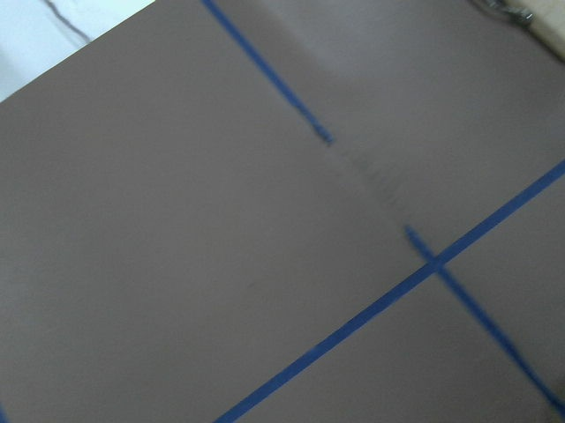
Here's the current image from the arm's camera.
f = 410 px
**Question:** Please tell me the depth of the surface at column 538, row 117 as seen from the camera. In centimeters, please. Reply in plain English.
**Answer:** Looks like 38.3 cm.

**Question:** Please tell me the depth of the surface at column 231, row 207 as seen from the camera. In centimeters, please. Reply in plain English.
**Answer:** Looks like 38.8 cm.

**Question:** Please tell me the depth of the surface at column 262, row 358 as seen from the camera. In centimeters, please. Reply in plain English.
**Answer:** Looks like 35.4 cm.

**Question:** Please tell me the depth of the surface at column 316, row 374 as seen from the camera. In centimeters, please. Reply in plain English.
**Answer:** Looks like 34.6 cm.

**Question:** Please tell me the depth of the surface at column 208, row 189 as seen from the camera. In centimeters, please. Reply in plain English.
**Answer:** Looks like 39.4 cm.

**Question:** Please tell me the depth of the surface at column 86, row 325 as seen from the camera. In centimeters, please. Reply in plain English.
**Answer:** Looks like 37.4 cm.

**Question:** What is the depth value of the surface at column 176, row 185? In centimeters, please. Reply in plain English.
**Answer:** Looks like 39.8 cm.

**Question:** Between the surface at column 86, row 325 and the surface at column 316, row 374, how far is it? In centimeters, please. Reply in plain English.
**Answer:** Straight line: 21.1 cm.

